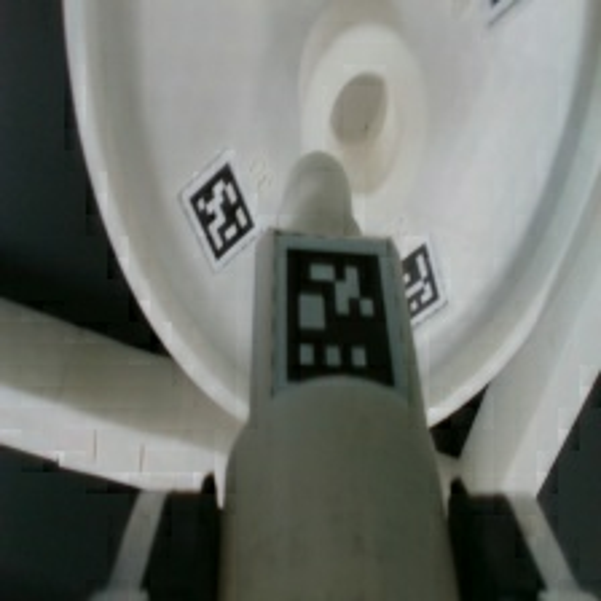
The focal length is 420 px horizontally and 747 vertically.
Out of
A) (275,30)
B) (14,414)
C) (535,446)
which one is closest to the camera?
(275,30)

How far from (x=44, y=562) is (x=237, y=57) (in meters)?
0.208

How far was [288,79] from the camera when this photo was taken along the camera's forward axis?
0.531 feet

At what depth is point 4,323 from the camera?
186mm

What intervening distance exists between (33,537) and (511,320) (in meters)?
0.263

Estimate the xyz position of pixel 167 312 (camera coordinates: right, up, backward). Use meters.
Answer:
(-0.059, -0.004, -0.182)

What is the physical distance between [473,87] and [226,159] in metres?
0.099

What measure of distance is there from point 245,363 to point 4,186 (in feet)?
0.354

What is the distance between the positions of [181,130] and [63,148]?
0.157 ft

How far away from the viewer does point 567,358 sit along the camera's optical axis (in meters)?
0.183

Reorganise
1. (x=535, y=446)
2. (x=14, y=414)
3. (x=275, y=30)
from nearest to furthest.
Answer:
(x=275, y=30) → (x=14, y=414) → (x=535, y=446)

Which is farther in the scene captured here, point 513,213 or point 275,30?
point 513,213

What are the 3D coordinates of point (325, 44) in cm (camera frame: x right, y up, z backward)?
(0.7, 4.6, -13.9)

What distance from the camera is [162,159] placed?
17.0 centimetres

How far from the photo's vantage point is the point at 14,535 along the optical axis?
0.788 feet

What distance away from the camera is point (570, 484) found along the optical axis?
248 mm

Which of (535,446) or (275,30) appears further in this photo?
(535,446)

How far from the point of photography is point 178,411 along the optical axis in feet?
0.643

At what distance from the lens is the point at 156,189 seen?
17.3 centimetres

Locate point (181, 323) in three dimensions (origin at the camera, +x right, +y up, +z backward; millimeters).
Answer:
(-54, -7, -186)

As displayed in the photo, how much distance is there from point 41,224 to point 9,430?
0.051 metres

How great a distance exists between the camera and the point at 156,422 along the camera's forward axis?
0.626 feet
